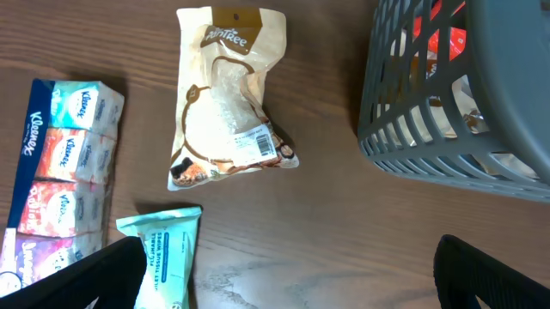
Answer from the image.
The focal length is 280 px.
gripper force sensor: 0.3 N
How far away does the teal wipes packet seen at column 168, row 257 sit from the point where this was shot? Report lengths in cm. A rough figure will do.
29cm
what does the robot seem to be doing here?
it looks like it's picking up packets from the table, maybe to put them in the basket.
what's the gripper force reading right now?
0.3 N
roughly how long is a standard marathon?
about 42.2 km
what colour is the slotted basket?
bluish grey
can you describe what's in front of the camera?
a dark brown wooden surface has several packets on it, including a cream and brown one, a teal and white one and a strip of kleenex packs. a grey slotted basket with some things inside stands at the top right. two black gripper fingers poke in at the bottom corners.
